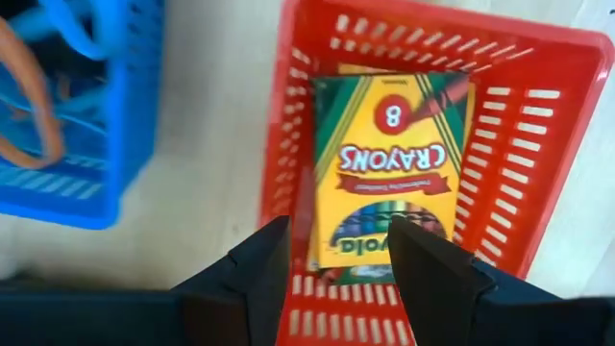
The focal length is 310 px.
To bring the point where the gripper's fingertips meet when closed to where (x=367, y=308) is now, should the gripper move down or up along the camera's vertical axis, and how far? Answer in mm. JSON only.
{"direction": "down", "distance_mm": 53}

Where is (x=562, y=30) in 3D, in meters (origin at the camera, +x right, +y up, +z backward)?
(0.084, 0.049, -0.103)

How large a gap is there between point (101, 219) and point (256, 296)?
0.287 feet

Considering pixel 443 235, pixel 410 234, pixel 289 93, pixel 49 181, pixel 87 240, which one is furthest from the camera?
pixel 87 240

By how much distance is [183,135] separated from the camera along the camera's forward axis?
0.165 metres

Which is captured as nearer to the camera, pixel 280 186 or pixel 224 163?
pixel 280 186

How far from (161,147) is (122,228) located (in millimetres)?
56

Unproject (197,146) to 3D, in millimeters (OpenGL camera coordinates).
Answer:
(-61, 16, -167)

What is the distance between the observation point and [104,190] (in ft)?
0.442

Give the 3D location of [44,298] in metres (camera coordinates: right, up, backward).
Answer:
(-0.030, -0.014, -0.035)

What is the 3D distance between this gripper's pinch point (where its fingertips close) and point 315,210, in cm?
5.1

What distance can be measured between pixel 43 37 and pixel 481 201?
0.194 meters

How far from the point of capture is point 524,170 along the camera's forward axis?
0.132 m

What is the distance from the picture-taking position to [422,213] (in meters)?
0.156

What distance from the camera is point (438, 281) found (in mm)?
72

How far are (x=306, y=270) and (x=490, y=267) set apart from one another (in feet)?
0.395

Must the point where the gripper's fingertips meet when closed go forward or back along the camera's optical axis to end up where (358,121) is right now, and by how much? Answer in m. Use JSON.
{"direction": "forward", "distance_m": 0.031}

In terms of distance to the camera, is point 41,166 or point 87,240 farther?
point 87,240

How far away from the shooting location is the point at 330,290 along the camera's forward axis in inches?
6.78

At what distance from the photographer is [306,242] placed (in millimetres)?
175

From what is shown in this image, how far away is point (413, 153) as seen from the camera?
146 mm

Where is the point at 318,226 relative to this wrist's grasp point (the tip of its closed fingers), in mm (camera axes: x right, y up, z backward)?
(-6, -6, -48)

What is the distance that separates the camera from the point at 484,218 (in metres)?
0.150

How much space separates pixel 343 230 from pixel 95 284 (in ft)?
0.519

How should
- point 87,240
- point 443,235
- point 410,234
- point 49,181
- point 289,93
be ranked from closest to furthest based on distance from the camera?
point 410,234
point 289,93
point 49,181
point 443,235
point 87,240

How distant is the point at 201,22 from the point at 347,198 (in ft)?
0.364

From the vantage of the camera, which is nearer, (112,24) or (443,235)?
(112,24)
